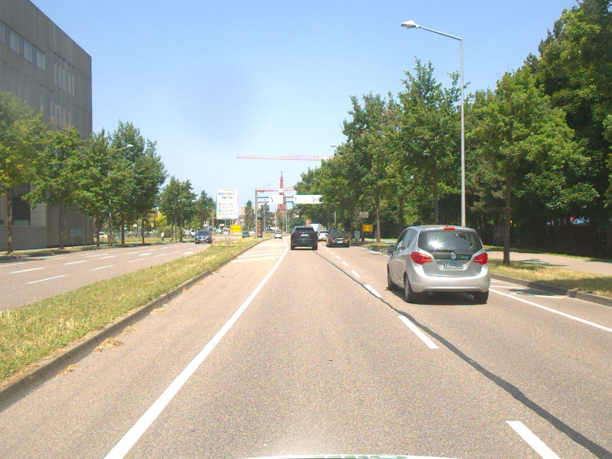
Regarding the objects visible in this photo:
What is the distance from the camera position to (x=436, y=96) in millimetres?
32046

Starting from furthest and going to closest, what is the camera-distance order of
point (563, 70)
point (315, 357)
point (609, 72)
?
1. point (563, 70)
2. point (609, 72)
3. point (315, 357)

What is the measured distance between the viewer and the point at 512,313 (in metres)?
11.1

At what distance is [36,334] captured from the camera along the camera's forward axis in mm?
7583

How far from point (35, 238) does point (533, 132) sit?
177ft

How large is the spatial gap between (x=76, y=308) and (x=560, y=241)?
41678mm

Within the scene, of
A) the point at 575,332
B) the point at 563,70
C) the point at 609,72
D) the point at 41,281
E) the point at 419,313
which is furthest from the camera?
the point at 41,281

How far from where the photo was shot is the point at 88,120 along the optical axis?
80.7 metres

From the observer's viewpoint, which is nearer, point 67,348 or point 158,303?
point 67,348

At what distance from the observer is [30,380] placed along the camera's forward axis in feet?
18.8

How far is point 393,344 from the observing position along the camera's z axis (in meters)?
8.02

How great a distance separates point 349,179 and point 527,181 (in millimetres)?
25322

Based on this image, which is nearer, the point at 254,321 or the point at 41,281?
the point at 254,321

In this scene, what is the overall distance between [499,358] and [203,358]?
348cm

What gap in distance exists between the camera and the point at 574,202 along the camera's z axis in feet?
94.4

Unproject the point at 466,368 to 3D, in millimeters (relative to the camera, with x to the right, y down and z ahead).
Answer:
(1769, 1452, 6750)

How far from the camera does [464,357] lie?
7343 mm

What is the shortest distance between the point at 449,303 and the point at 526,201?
23106 millimetres

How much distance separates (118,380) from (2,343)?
5.50 ft

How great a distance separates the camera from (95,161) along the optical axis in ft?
199

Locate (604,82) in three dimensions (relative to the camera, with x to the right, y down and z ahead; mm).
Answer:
(6024, -2817, 12248)

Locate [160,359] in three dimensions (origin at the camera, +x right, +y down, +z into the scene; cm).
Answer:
(-170, 145, 725)

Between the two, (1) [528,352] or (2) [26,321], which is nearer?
(1) [528,352]
